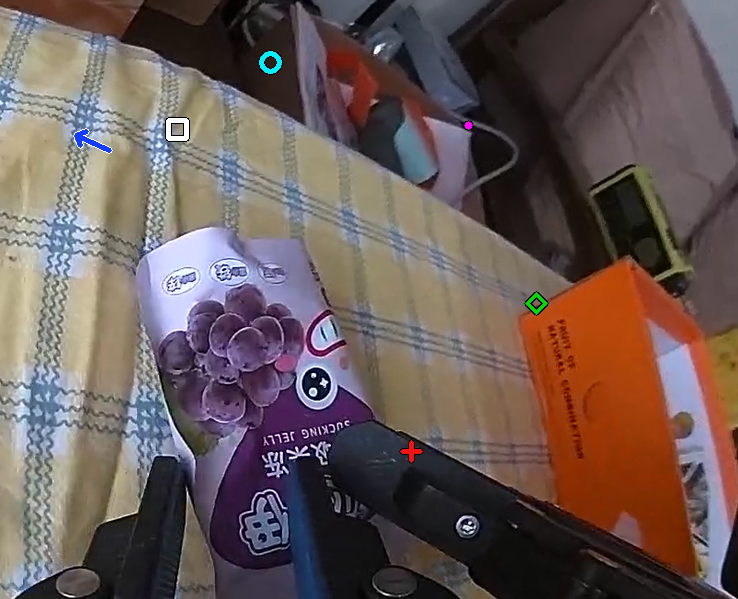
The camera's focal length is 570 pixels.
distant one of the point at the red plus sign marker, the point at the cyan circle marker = the point at the cyan circle marker
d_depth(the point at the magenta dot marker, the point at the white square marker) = 27.2 inches
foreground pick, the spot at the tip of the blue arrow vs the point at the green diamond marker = the spot at the tip of the blue arrow
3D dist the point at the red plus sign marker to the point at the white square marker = 5.2 inches
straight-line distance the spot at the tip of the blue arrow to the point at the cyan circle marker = 18.1 inches
